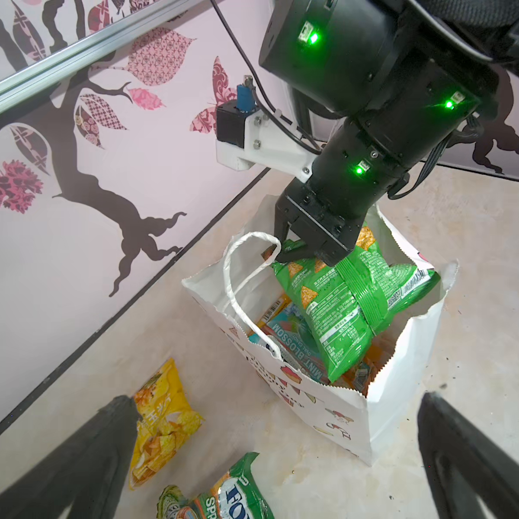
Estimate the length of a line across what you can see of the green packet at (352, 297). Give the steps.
Physical span ~ 10.6 cm
Endpoints: (306, 321), (414, 265)
Span in the image = sqrt((414 - 306)**2 + (321 - 265)**2) = 122 px
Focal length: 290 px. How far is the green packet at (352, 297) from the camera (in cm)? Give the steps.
Depth = focal length * physical span / span in the image = 290 * 10.6 / 122 = 25.2 cm
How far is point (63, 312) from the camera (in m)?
0.606
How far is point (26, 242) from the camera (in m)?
0.525
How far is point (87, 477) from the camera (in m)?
0.079
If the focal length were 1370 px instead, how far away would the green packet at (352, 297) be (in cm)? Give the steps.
Depth = focal length * physical span / span in the image = 1370 * 10.6 / 122 = 119.0 cm
